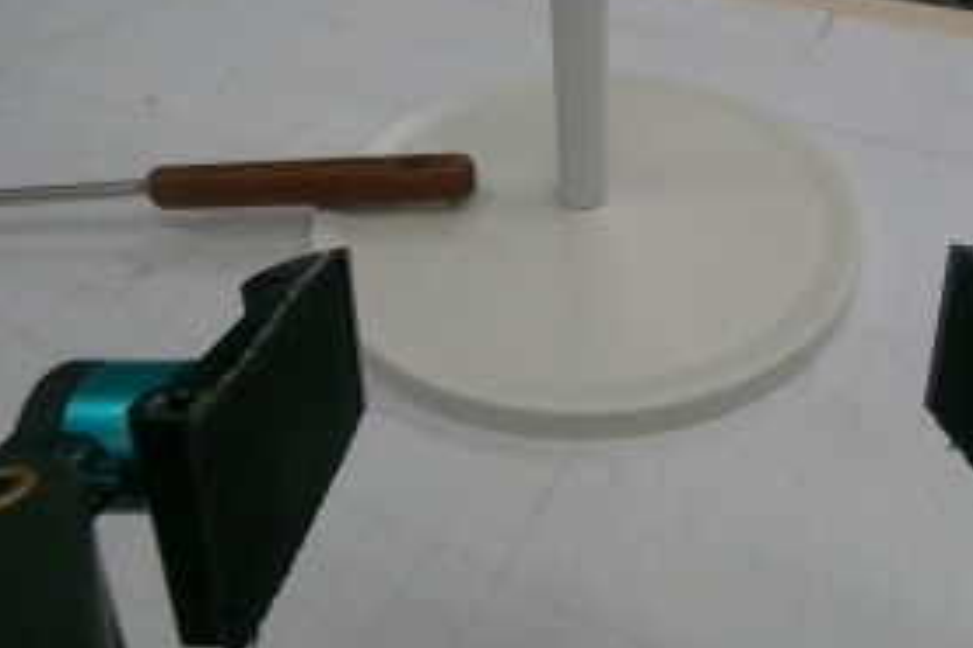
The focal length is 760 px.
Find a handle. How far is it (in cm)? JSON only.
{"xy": [393, 180], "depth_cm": 28.6}
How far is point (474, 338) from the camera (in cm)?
24.3
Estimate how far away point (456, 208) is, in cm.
29.5
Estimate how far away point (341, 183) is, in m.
0.287
